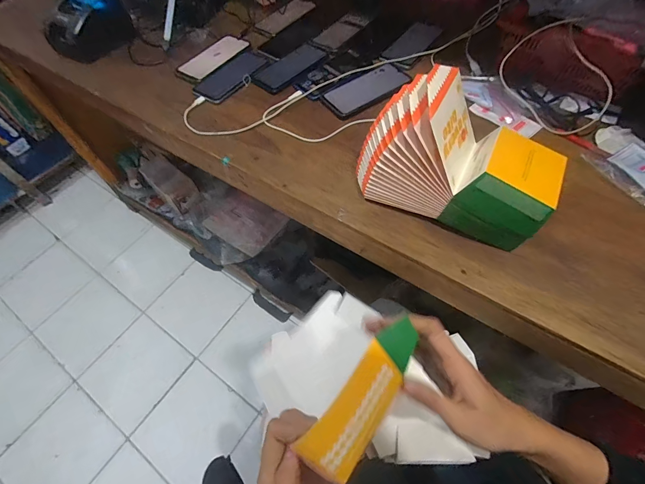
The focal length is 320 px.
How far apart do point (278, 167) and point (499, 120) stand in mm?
389

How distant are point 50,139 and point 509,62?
196.0 centimetres

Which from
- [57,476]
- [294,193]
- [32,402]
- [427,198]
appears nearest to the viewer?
[427,198]

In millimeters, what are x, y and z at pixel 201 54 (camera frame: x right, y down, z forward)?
(-267, -412, 707)

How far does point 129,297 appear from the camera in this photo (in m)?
1.311

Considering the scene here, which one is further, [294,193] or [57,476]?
[57,476]

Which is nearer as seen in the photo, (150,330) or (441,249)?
(441,249)

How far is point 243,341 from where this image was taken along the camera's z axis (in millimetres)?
1209

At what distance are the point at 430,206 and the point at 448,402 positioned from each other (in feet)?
0.820

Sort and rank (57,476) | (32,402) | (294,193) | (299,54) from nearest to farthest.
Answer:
(294,193), (299,54), (57,476), (32,402)

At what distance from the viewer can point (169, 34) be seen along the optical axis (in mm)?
712

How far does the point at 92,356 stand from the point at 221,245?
0.641m

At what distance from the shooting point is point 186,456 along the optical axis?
1.029 metres

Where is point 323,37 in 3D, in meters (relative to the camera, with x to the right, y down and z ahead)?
(0.001, -0.446, 0.702)

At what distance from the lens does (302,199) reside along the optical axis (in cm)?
49.8

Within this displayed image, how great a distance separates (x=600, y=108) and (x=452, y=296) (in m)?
0.403

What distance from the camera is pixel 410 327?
10.18 inches

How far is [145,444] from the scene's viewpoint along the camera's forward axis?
103.2cm

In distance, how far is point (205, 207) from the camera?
119.1 centimetres

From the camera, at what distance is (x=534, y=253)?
1.424 feet

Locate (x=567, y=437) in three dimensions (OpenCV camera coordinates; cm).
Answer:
(21.8, 17.4, 28.6)

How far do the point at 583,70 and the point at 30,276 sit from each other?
1980mm

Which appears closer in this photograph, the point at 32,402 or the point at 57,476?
the point at 57,476
